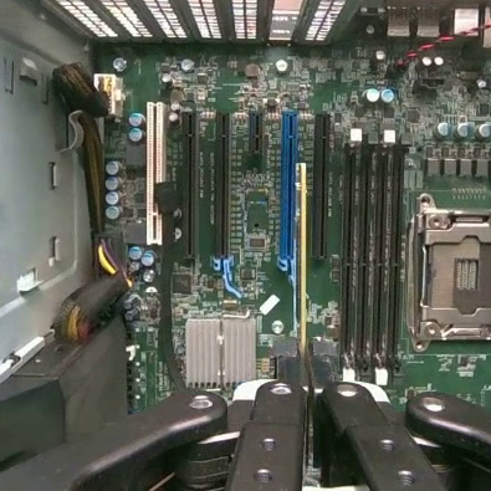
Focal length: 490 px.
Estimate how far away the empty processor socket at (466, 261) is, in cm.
31.7
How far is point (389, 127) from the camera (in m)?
0.302
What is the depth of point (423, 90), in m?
0.308
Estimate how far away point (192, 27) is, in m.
0.272
